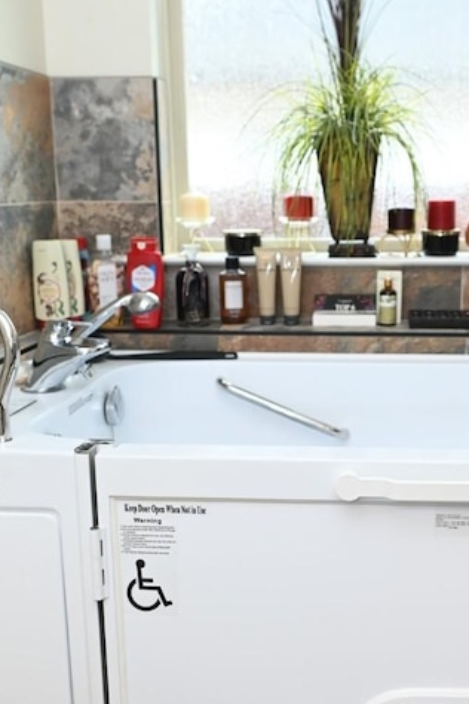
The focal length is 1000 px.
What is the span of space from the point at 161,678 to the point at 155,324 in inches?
45.0

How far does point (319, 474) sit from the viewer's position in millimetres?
1486

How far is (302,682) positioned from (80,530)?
1.38 feet

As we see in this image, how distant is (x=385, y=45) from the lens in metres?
2.70

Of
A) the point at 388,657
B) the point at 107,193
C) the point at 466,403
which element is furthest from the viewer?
the point at 107,193

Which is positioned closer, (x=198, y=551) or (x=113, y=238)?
(x=198, y=551)

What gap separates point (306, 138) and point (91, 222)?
0.61 m

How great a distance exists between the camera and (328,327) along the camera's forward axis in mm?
2471

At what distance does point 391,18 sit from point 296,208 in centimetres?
57

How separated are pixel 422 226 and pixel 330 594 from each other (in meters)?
1.48

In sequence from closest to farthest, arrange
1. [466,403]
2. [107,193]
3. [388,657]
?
[388,657] → [466,403] → [107,193]

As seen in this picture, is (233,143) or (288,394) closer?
(288,394)

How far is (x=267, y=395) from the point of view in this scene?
7.77ft

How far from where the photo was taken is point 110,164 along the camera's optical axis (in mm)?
2695

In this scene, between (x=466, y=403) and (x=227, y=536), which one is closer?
(x=227, y=536)

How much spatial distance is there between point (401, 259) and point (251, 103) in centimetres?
62

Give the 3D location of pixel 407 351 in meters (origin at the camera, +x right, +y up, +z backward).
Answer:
(0.42, 0.00, -2.39)

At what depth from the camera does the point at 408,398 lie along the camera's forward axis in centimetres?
232

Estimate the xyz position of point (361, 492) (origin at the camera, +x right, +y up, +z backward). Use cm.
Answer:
(19, -21, -146)

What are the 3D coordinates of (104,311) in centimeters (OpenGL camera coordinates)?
(-26, 8, -209)

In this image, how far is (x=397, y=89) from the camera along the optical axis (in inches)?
106

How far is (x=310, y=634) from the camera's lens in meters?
1.53

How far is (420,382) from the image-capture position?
231 centimetres
